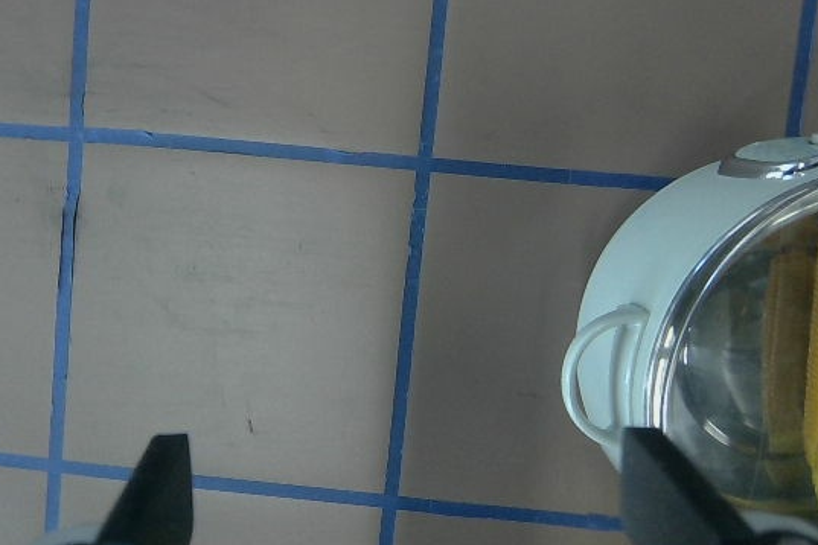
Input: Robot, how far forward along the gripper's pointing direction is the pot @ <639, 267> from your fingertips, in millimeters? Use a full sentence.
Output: Only counting the approach direction, the pot @ <639, 267> is forward of the fingertip plane by 229 millimeters.
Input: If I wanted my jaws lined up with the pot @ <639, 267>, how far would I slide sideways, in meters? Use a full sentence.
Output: The arm's lateral step to align the jaws with the pot @ <639, 267> is 0.150 meters right.
